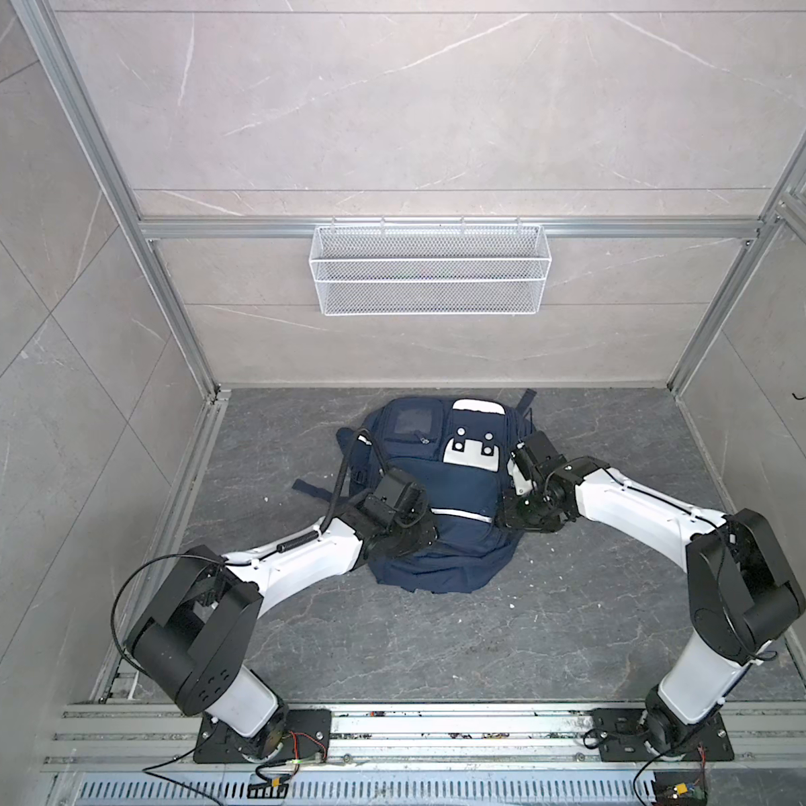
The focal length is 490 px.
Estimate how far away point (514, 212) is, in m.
0.93
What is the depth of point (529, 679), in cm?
80.7
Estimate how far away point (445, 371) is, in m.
1.24
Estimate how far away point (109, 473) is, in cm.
86.5
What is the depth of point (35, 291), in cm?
71.0
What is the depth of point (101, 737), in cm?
76.1
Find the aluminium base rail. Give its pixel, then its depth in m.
(84, 757), 0.745 m
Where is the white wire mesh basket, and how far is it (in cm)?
(483, 275), 89.7 cm
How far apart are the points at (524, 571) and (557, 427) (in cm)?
37.9
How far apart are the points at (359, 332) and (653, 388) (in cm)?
76.0
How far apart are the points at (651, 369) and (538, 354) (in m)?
0.31
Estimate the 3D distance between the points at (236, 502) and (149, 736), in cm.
42.1
